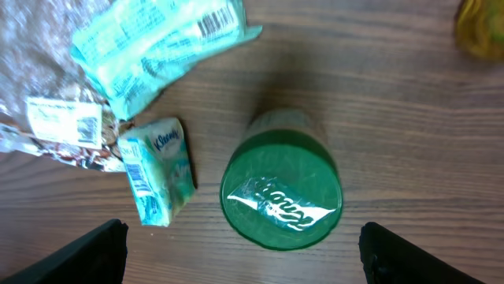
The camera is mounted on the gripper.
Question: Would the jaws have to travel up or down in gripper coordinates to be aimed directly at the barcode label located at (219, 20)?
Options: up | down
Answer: up

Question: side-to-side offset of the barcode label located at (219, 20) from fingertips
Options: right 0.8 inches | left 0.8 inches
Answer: left 0.8 inches

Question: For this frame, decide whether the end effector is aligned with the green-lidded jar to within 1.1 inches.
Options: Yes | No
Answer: Yes

